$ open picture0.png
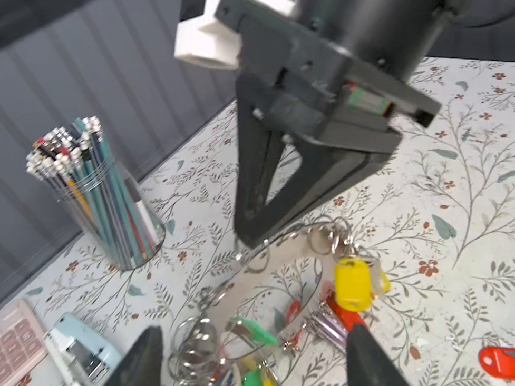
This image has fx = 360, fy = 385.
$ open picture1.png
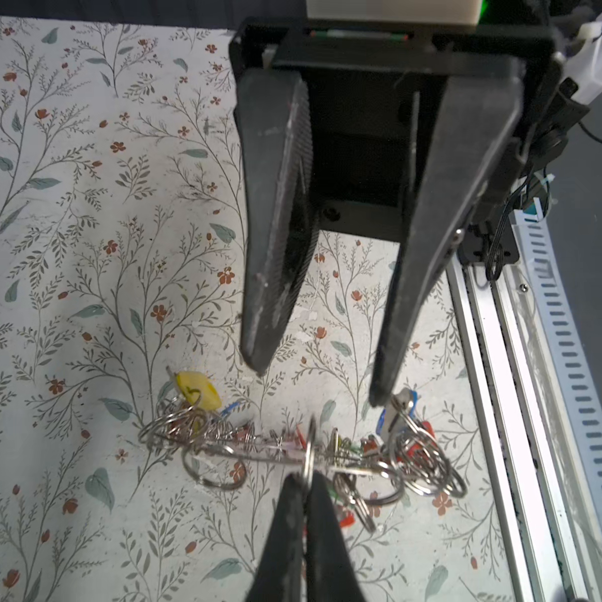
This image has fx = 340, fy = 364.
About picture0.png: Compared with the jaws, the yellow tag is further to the right in the image.
